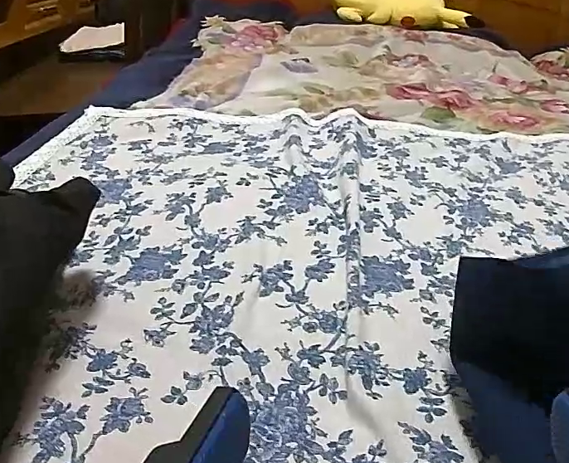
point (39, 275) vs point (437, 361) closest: point (39, 275)
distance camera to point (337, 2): 158.9 cm
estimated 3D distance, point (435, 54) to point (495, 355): 130.5 cm
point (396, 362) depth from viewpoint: 32.0 cm
